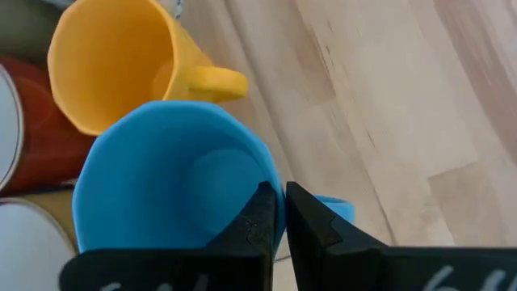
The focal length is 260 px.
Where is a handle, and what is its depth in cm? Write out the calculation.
Position in the image: (221, 81)
Endpoints: (189, 84), (247, 84)
Size in the image = 247 - 189 = 58 px
Real size ≈ 3.4 cm
Depth = focal length × real size / size in the image = 260 × 3.4 / 58 = 15.2 cm
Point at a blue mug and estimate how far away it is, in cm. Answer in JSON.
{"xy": [178, 164], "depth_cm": 15.3}
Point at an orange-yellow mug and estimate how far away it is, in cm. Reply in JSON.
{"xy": [128, 61], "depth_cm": 19.4}
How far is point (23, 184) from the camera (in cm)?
15.0
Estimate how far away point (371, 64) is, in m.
0.253
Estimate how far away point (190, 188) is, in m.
0.163
